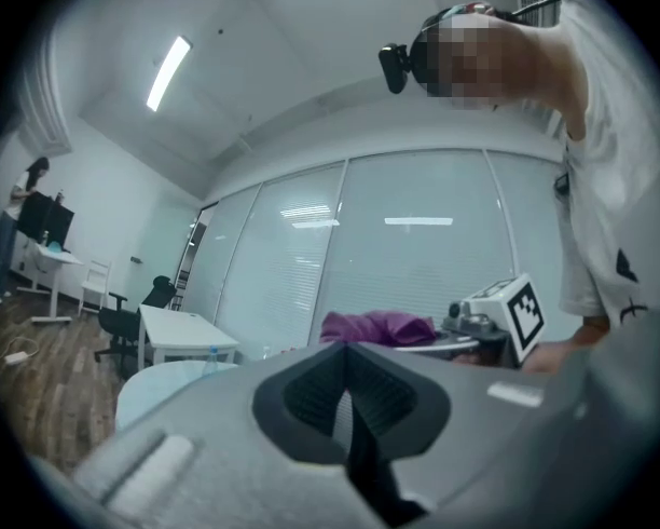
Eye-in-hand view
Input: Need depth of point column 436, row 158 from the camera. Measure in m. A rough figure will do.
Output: Roughly 0.94 m
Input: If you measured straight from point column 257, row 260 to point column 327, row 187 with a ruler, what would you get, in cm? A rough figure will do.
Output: Roughly 88 cm
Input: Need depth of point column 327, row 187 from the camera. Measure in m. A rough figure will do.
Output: Roughly 1.30 m
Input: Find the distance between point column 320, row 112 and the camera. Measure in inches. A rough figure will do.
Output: Roughly 68 in
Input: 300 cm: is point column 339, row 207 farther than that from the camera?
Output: No
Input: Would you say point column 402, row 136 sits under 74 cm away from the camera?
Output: No
